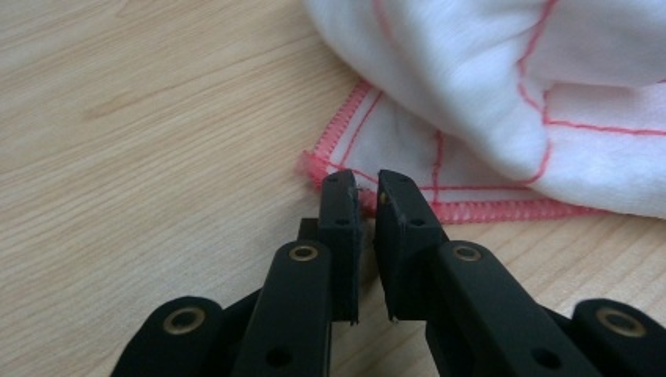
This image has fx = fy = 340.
| the surface at (139, 150) depth (from camera) | 13.1 cm |
| the surface at (113, 239) depth (from camera) | 11.5 cm |
| the surface at (40, 286) depth (from camera) | 10.9 cm |
| the surface at (264, 63) depth (from camera) | 14.9 cm |
| the surface at (376, 228) depth (from camera) | 9.6 cm |
| the surface at (263, 234) depth (from camera) | 11.3 cm |
| distance between the surface at (263, 234) and the surface at (40, 286) | 7.3 cm |
| the surface at (294, 258) depth from viewpoint | 6.6 cm |
